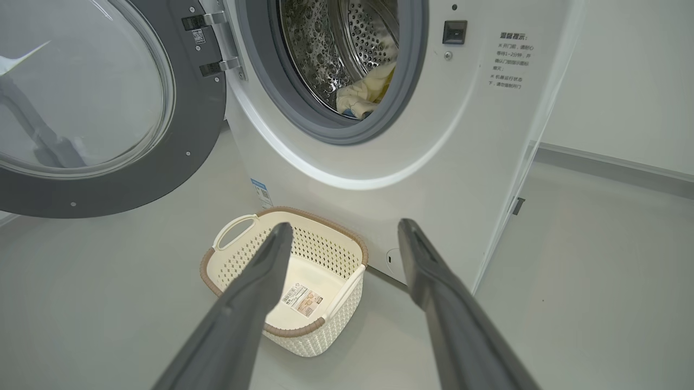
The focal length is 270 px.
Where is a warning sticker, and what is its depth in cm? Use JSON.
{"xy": [302, 298], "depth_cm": 55.5}
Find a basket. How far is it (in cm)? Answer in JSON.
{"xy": [307, 331], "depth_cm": 35.1}
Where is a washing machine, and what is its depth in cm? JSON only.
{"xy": [128, 72], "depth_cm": 38.6}
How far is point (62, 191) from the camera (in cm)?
41.1
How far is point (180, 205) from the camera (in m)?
0.889
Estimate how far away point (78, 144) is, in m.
0.389
